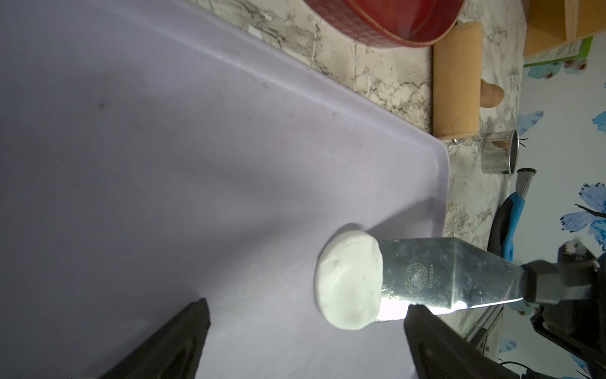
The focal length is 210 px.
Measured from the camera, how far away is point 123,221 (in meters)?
0.079

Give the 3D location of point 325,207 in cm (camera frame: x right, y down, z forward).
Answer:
(1.3, 0.9, 14.2)

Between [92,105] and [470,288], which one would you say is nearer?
[92,105]

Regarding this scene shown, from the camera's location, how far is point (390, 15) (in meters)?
0.165

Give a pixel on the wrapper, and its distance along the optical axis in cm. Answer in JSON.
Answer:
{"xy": [348, 279], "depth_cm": 14.6}

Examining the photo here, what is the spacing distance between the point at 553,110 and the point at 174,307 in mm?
808

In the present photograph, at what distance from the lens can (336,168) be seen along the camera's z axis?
0.475 feet

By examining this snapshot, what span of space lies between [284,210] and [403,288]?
11.1 cm

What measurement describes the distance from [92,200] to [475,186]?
1.477 ft

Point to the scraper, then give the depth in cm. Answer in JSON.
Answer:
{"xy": [443, 272], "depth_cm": 16.7}

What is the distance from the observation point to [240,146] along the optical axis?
0.341ft

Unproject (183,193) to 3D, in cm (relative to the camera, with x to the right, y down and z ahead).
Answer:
(-5.2, 0.0, 9.1)

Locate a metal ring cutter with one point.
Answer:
[498,153]

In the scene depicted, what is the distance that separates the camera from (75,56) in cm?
6.9

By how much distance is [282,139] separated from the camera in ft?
0.386

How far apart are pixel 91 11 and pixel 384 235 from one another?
0.204 m

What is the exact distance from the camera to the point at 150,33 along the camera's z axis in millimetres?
80

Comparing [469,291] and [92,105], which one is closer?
[92,105]

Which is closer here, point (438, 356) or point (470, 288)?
point (438, 356)

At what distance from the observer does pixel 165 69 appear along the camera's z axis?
83mm
